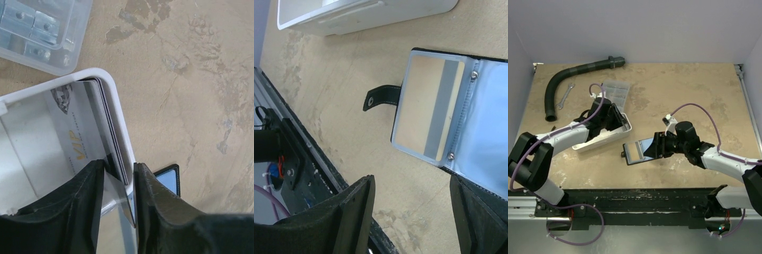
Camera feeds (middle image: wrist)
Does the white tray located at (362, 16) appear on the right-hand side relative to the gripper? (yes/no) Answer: no
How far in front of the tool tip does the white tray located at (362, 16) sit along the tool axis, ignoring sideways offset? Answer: ~15.6 centimetres
